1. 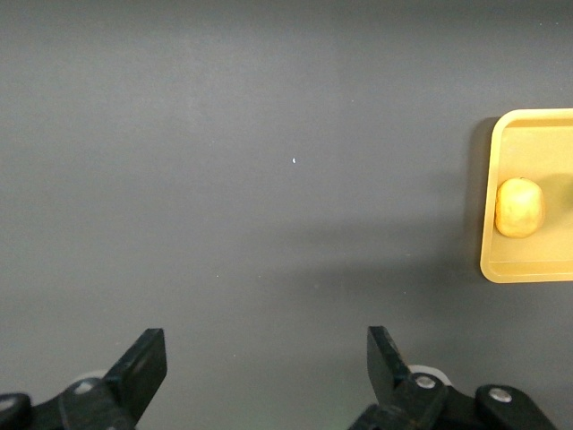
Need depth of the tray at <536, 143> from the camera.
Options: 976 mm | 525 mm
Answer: 525 mm
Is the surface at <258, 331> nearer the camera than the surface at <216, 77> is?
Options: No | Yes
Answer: No
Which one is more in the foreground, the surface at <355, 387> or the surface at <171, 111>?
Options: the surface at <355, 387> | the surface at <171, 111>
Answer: the surface at <171, 111>
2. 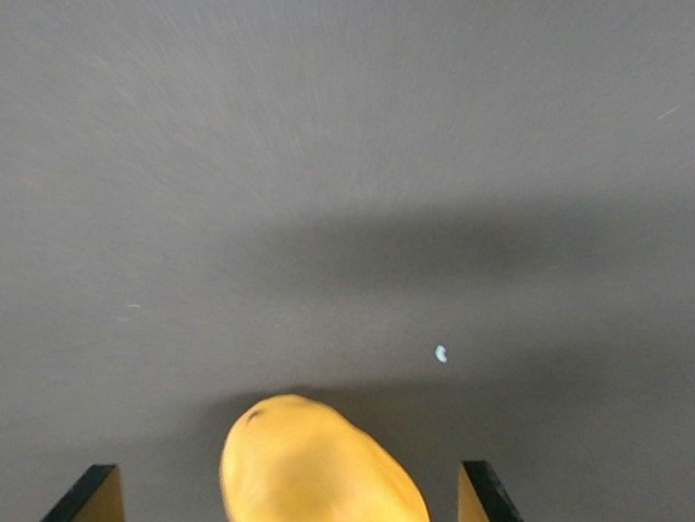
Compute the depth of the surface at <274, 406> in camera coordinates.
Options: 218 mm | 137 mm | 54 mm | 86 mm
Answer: 218 mm
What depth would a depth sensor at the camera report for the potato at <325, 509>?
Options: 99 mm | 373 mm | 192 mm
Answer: 192 mm
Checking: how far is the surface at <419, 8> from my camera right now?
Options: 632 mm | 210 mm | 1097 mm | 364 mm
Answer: 210 mm
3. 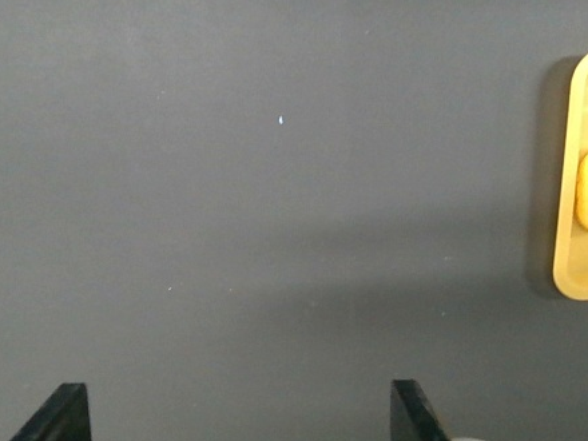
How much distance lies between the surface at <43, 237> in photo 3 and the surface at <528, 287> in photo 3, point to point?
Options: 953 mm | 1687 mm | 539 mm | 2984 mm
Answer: 539 mm
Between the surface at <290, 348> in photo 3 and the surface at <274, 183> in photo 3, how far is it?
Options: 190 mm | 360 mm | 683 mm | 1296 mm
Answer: 190 mm
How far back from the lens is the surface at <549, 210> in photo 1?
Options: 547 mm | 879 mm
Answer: 547 mm
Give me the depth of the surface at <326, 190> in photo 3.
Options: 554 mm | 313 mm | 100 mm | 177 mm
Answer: 554 mm
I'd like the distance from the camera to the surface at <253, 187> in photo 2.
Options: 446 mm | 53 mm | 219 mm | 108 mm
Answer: 219 mm
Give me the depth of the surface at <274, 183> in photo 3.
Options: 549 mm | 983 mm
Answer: 549 mm
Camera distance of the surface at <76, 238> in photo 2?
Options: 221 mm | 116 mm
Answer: 221 mm
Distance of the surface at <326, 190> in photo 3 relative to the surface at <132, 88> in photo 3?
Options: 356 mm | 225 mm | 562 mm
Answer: 225 mm
